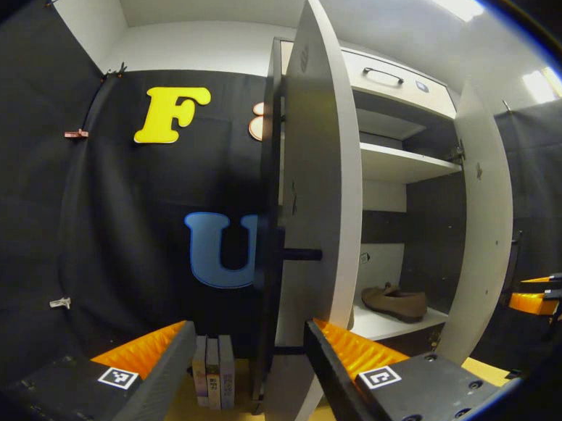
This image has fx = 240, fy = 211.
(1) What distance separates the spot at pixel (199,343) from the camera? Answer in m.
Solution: Around 0.536m
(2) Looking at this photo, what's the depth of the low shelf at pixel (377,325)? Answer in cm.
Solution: Around 47.4cm
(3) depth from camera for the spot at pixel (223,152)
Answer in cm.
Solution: Around 89.9cm
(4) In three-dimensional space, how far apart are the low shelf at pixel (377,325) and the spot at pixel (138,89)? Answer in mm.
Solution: Around 1345mm
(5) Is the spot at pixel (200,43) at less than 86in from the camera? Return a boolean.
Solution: True
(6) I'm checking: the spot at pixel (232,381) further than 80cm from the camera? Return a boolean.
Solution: False
